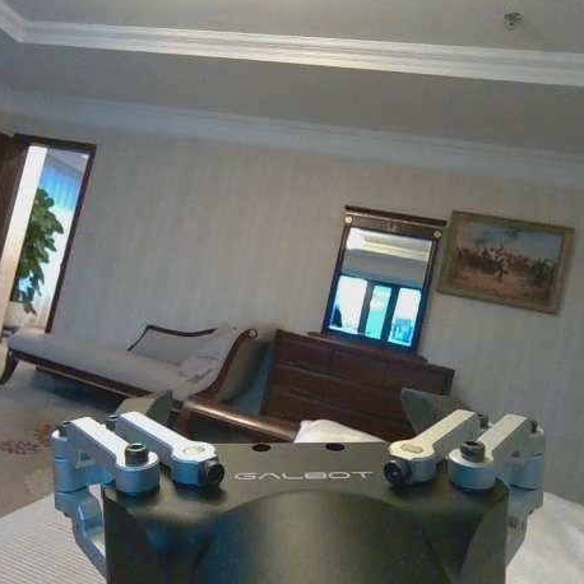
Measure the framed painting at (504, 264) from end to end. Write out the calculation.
Actual size ≈ 58.9 cm
Edges: (498, 303), (512, 220)
Size in pixels = √((512 - 498)² + (303 - 220)²) = 84 px
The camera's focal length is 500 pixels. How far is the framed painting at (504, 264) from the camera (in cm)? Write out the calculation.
Depth = focal length × actual size / size in pixels = 500 × 58.9 / 84 = 350.6 cm
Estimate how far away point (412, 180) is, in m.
3.697
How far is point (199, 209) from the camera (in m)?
4.114
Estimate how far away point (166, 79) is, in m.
3.660
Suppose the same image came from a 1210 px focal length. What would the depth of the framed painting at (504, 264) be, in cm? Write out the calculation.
Depth = focal length × actual size / size in pixels = 1210 × 58.9 / 84 = 848.4 cm
